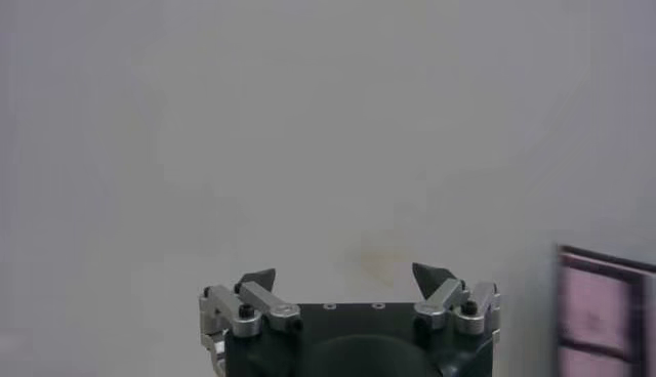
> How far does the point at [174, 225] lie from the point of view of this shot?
23.9 inches
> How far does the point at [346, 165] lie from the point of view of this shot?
25.9 inches
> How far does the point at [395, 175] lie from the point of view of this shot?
26.1 inches
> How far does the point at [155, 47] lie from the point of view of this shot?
25.7 inches
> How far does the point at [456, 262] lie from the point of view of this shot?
25.6 inches
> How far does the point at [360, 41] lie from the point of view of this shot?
27.6 inches
